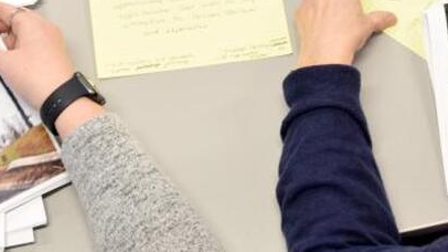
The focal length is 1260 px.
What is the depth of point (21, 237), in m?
1.240
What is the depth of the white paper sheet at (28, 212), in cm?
124.4
